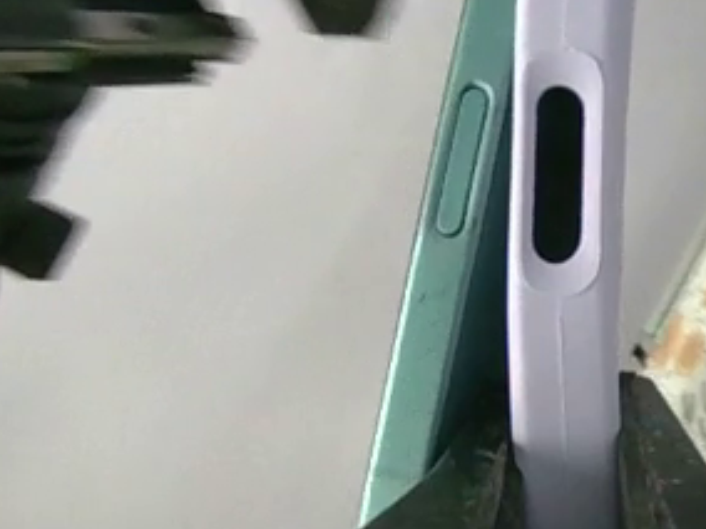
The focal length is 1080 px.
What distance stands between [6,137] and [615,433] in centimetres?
23.4

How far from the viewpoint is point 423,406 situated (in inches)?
4.59

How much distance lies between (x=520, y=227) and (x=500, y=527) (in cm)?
3.1

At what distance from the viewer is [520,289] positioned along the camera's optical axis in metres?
0.110

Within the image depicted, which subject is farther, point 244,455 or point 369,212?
point 244,455

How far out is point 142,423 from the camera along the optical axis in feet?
2.527

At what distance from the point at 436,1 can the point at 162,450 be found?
0.357 metres

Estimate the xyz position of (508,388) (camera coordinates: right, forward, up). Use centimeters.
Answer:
(1.8, 12.3, -1.4)

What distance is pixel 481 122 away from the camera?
0.392 ft

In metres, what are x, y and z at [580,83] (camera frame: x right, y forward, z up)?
(0.023, 0.109, 0.019)

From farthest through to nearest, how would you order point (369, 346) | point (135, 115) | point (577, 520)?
point (369, 346) → point (135, 115) → point (577, 520)

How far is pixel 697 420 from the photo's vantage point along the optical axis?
1.890ft

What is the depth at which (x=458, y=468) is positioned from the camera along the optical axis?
0.350ft

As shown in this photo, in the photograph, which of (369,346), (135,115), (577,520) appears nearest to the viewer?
(577,520)

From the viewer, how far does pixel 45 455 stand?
2.541 feet

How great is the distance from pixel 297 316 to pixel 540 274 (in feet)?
2.120

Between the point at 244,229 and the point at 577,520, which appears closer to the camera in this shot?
the point at 577,520

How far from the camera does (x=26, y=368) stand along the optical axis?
0.752m

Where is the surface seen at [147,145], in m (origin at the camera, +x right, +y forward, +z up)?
(-0.122, 0.711, 0.074)

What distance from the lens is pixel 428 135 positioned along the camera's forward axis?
71.8cm

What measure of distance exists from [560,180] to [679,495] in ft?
0.114

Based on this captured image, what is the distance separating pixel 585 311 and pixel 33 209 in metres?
0.265

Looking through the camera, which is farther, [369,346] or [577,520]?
[369,346]
